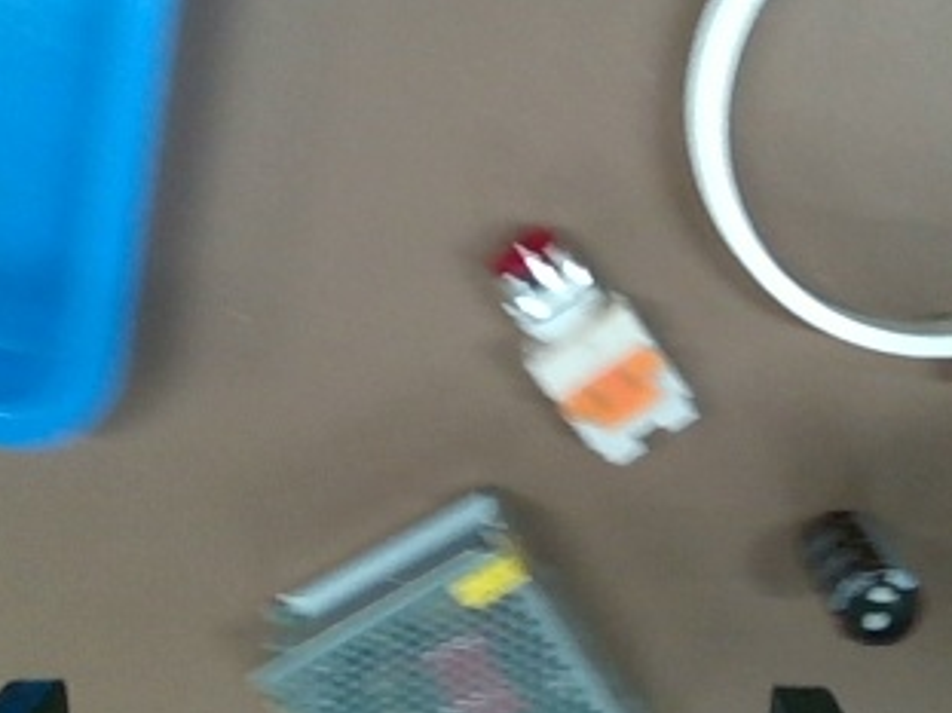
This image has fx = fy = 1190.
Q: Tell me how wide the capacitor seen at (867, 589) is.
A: 26 millimetres
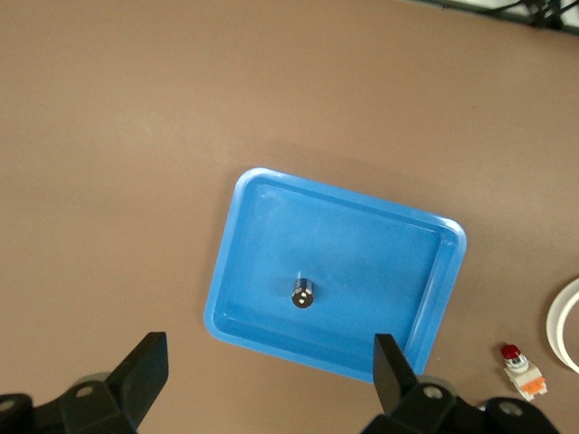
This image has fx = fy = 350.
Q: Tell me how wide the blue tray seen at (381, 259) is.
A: 331 millimetres
